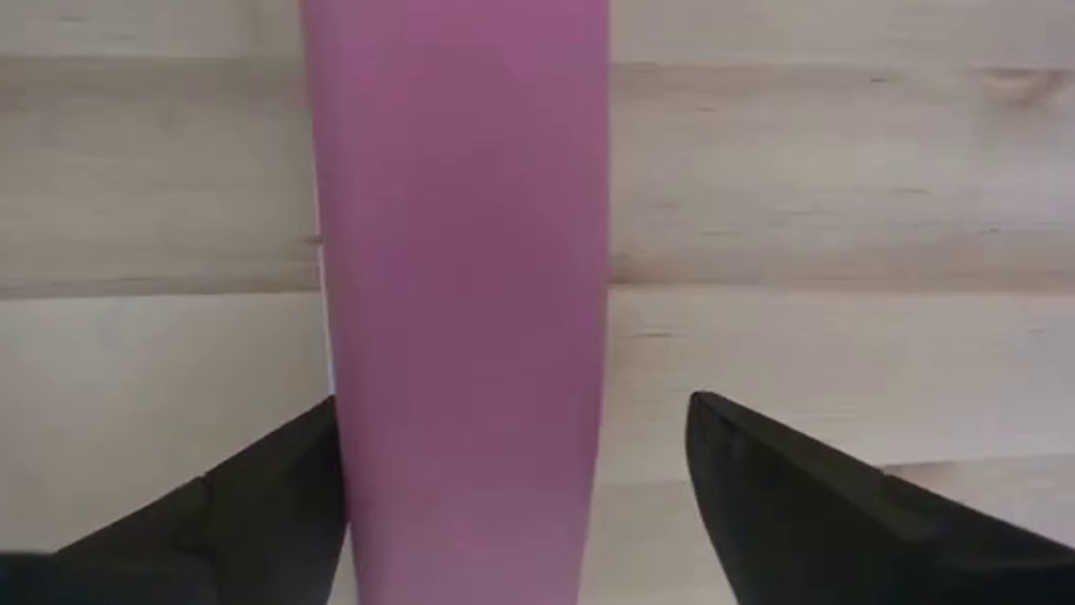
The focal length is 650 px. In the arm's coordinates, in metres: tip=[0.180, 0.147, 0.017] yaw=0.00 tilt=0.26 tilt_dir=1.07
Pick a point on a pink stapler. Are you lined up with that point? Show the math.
Pink stapler: at (456, 307)
Going straight down, the gripper lands at: (529, 420)
Gap right in the image ≈ -0.015 m
Gap up in the image ≈ 0.023 m
Image right, in the arm's axes = (cos(yaw), sin(yaw)) = (cos(0.00), sin(0.00)) = (1.000, 0.000)
Image up, in the arm's axes = (-sin(yaw), cos(yaw)) = (0.000, 1.000)
Move = gap right × image right + gap up × image up = -0.015 × (1.000, 0.000) + 0.023 × (0.000, 1.000) = (-0.015, 0.023) m
Goal = tip + move = (0.180, 0.147) + (-0.015, 0.023) = (0.165, 0.170) m
Distance to move = √((-0.015)² + 0.023²) = 0.027 m
Lined up (within 0.02 m)? 0.027 ≥ 0.02, so no
